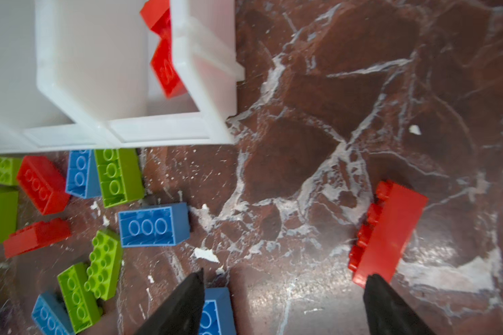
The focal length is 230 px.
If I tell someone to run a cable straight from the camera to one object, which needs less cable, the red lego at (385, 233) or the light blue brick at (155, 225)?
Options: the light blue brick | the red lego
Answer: the red lego
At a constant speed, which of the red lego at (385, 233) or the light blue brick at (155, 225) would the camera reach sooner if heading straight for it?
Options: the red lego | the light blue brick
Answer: the red lego
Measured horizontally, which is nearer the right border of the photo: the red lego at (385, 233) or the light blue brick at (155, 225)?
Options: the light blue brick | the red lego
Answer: the red lego
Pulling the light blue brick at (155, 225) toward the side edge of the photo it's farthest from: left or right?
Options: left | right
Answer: right
